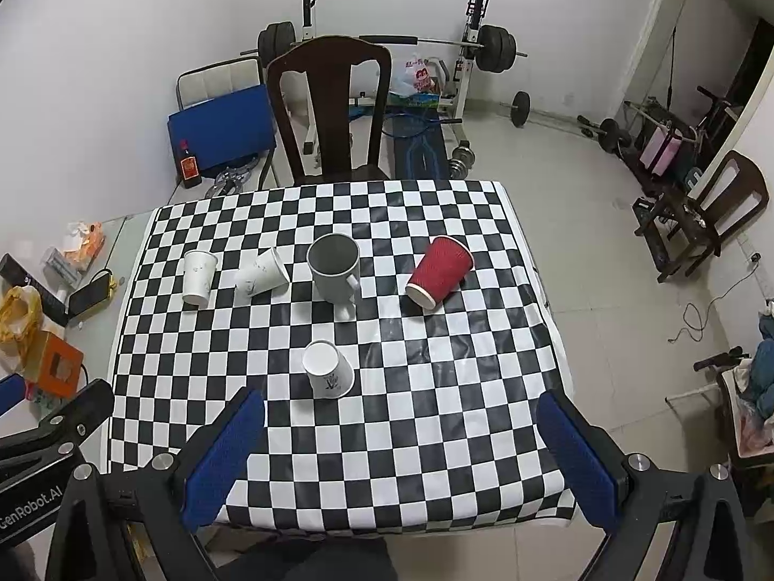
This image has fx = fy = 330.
If this photo were printed on thin paper and viewed from the front, which side would the white paper cup located at [263, 274] be on, right or left?
Answer: left
To help someone find the red cup located at [448, 259], should I tell them to look right of the white paper cup located at [263, 274] in the image?
Answer: yes
